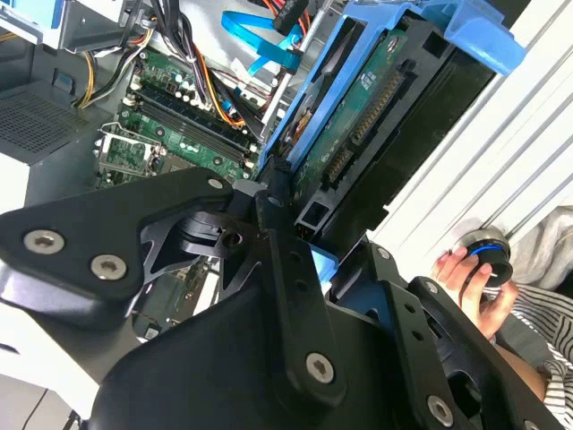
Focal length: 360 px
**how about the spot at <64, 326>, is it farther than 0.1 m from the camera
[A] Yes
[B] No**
[B] No

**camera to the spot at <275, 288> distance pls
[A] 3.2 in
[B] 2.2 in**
[A] 3.2 in

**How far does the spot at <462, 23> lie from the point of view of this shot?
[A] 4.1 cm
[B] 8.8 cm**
[B] 8.8 cm

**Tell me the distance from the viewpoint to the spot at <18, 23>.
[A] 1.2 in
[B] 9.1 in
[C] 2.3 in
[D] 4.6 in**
[B] 9.1 in

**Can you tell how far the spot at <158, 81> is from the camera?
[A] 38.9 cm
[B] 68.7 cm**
[A] 38.9 cm

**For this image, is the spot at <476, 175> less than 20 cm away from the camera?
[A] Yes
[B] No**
[B] No

